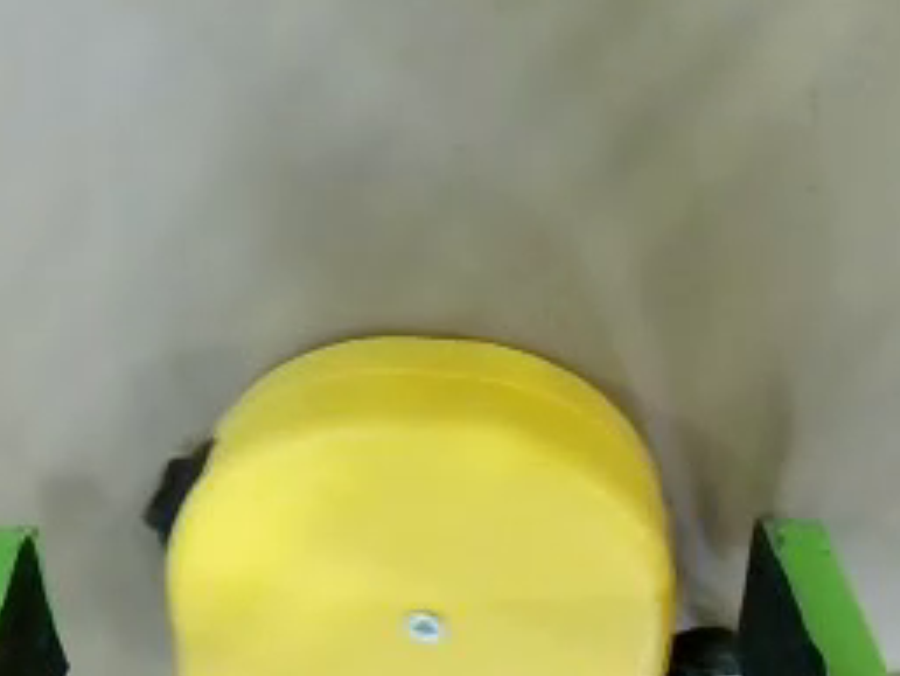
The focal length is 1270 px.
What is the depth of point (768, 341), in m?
0.140
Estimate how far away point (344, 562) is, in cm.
13.0
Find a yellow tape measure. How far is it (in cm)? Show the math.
Position in the image: (425, 565)
Opposite edges: (166, 565), (674, 565)
Span in pixels = 674 - 166 = 508 px
Real span ≈ 5.5 cm
Distance = focal length · real span / span in pixels = 1270 · 5.5 / 508 = 13.8 cm
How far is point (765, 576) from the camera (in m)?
0.137
